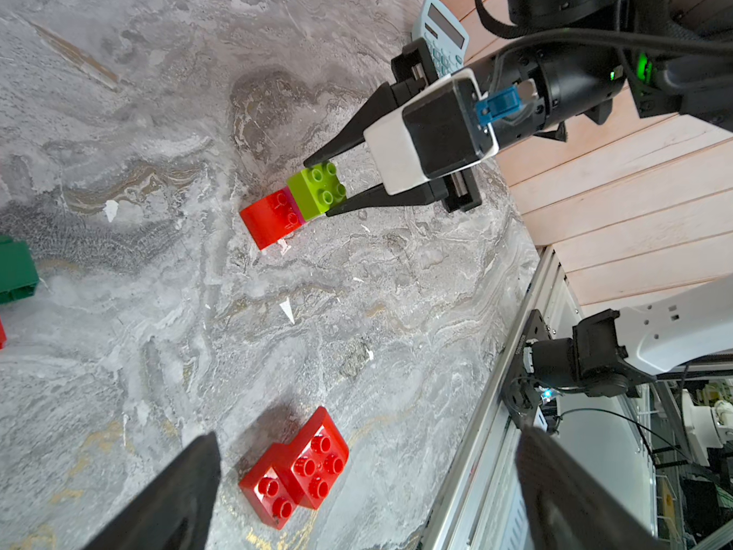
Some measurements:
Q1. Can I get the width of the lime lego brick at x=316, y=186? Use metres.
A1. 0.033m.

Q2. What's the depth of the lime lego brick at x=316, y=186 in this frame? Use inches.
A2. 10.0in.

